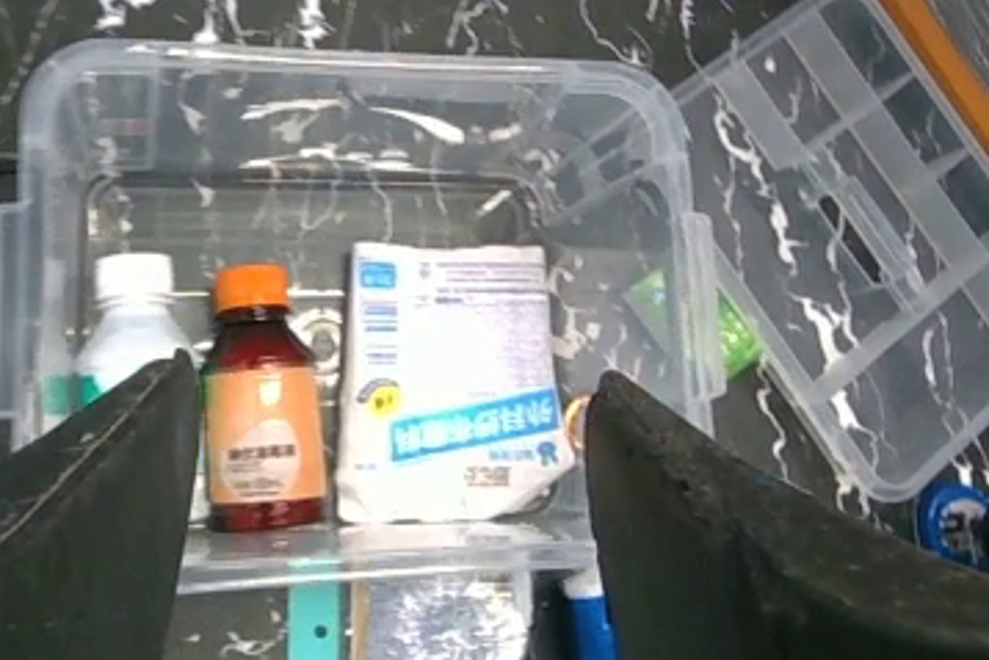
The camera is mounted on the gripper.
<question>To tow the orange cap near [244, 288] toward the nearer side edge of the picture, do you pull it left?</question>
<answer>Yes.</answer>
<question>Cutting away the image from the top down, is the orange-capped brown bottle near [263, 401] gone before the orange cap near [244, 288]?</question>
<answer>No.</answer>
